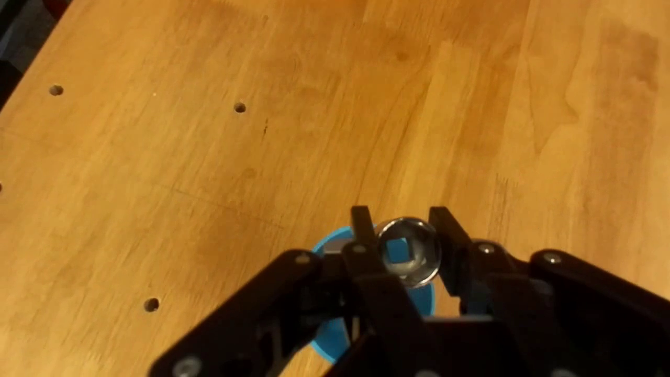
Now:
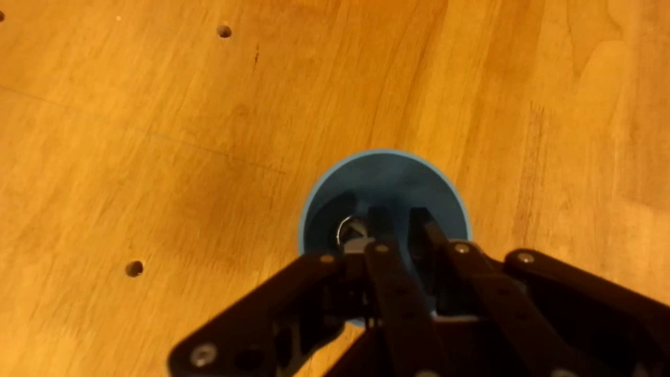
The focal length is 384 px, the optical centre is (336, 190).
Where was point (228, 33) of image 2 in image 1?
[243, 109]
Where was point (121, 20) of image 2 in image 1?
[157, 96]
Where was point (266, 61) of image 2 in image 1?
[273, 133]
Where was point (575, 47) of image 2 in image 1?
[536, 128]
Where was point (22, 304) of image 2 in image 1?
[56, 331]
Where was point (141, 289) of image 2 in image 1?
[155, 323]
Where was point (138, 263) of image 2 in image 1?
[155, 300]
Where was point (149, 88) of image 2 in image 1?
[175, 153]
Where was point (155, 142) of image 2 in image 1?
[176, 197]
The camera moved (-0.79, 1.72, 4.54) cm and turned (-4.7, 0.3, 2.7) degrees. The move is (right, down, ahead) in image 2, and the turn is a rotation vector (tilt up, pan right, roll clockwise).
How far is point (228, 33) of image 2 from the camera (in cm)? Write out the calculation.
Match in image 1: (243, 109)
Lens distortion: small
Corrected for the turn = (243, 109) rotated by (4.7, -0.3, -2.7) degrees = (234, 80)
Parallax in y = 80 - 33 = 47 px
Pixels from centre = 80 - 190 = -110 px
Depth = (focal length * move down - pixels from centre * move ahead) / parallax = (384 * 1.72 - (-110) * 4.54) / 47 = (660.48 - (-499.4)) / 47 = 1159.88 / 47 = 24.7 cm
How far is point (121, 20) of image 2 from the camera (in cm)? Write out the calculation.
Match in image 1: (157, 96)
Lens distortion: small
Corrected for the turn = (157, 96) rotated by (4.7, -0.3, -2.7) degrees = (145, 70)
Parallax in y = 70 - 20 = 50 px
Pixels from centre = 70 - 190 = -120 px
Depth = (focal length * move down - pixels from centre * move ahead) / parallax = (384 * 1.72 - (-120) * 4.54) / 50 = (660.48 - (-544.8)) / 50 = 1205.28 / 50 = 24.1 cm
